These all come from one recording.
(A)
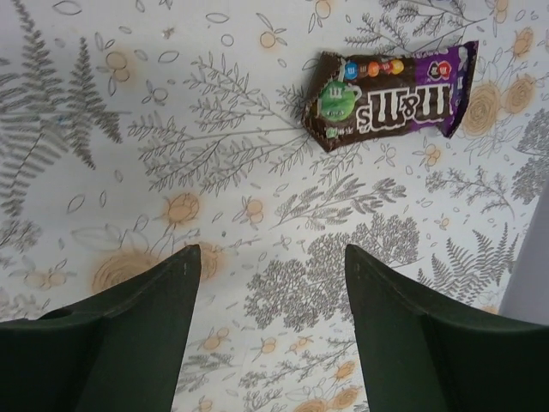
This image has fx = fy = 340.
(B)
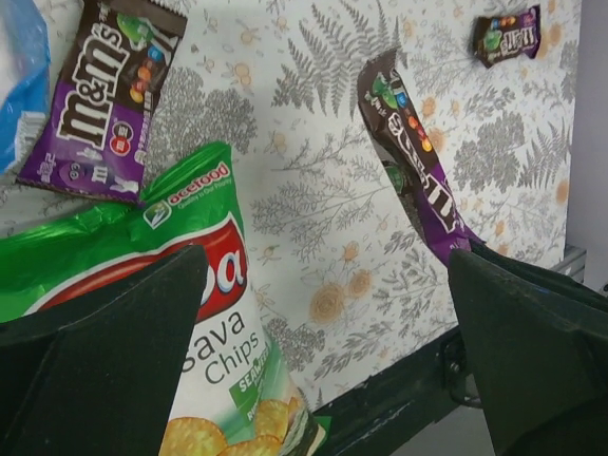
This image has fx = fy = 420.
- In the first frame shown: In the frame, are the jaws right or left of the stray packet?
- left
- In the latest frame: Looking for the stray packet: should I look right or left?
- left
